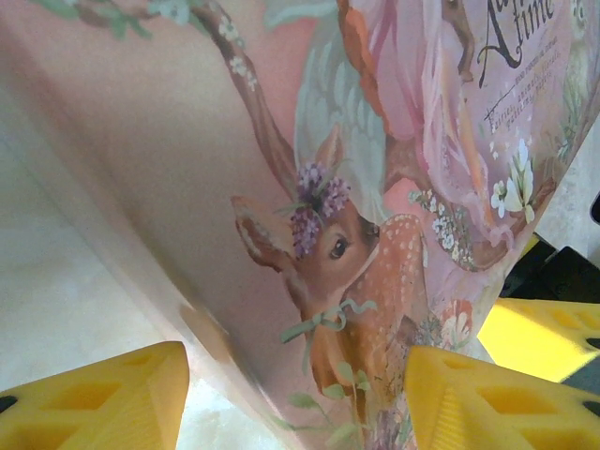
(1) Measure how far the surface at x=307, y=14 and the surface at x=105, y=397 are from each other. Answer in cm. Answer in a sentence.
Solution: The segment joining the surface at x=307, y=14 and the surface at x=105, y=397 has a length of 8.2 cm.
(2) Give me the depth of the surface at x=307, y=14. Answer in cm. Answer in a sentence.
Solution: The range from the camera to the surface at x=307, y=14 is 6.7 cm.
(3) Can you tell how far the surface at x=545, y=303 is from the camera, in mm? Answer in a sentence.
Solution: The camera sees the surface at x=545, y=303 at a depth of 151 mm.
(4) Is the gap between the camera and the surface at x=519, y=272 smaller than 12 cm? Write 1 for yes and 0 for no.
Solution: 0
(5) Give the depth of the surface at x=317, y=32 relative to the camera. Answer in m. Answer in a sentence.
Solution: The camera sees the surface at x=317, y=32 at a depth of 0.069 m.
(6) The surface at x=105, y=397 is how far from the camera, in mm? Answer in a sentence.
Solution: The z-distance from the camera to the surface at x=105, y=397 is 72 mm.
